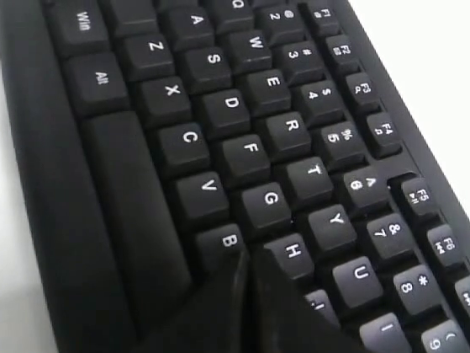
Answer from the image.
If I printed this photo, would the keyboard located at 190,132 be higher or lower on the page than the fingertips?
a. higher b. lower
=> a
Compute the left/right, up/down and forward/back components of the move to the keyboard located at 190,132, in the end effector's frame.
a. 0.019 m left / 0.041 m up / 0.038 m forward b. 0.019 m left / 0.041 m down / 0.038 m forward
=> a
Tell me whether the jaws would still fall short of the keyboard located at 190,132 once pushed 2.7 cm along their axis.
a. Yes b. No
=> a
